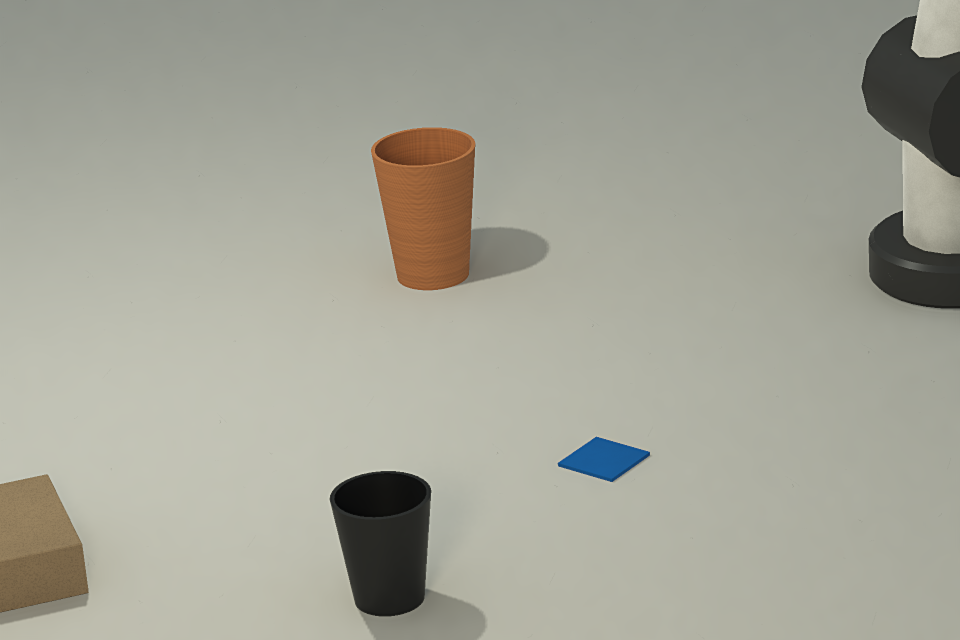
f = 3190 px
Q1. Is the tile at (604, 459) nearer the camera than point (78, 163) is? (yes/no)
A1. Yes.

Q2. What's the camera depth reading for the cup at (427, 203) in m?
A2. Approx. 2.46 m.

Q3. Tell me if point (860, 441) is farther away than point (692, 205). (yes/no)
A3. No.

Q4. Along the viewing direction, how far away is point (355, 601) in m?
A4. Approx. 2.05 m.

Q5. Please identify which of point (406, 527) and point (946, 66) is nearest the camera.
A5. Point (406, 527).

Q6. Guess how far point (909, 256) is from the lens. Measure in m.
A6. Approx. 2.41 m.

